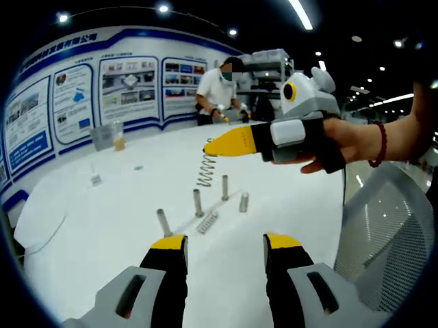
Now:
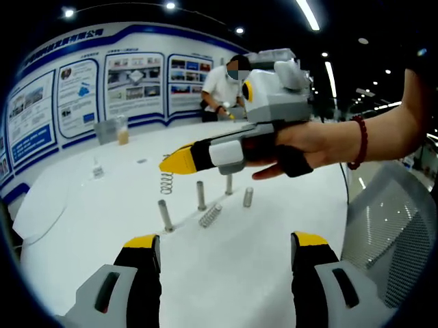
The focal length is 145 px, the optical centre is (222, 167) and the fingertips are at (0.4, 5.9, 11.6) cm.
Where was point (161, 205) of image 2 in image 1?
[159, 214]
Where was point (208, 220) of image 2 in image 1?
[206, 226]
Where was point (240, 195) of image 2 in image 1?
[236, 201]
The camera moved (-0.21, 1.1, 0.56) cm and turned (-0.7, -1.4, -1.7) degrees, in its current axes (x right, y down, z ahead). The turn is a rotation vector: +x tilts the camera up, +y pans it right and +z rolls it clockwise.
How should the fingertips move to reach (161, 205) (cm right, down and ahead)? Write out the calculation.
In image 1: (159, 214)
Lens distortion: small
With the camera's turn undone = (159, 214) rotated by (0.7, 1.4, 1.7) degrees = (162, 210)
Parallax in y = 210 - 205 = 5 px, too small to triangulate
Depth ≈ 18.5 cm
Right of the camera ≈ -8.6 cm
Down from the camera ≈ 5.3 cm
Offset = (right, down, depth) - fingertips = (-8.6, 5.3, 18.5) - (0.4, 5.9, 11.6) = (-9.0, -0.6, 6.9) cm
Between the fingers? no
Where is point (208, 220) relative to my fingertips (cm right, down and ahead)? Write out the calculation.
In image 1: (206, 226)
Lens distortion: small
With the camera's turn undone = (206, 226) rotated by (0.7, 1.4, 1.7) degrees = (208, 223)
Parallax in y = 223 - 220 = 3 px, too small to triangulate
Depth ≈ 23.0 cm
Right of the camera ≈ -2.4 cm
Down from the camera ≈ 8.8 cm
Offset = (right, down, depth) - fingertips = (-2.4, 8.8, 23.0) - (0.4, 5.9, 11.6) = (-2.8, 2.9, 11.4) cm
Between the fingers? no
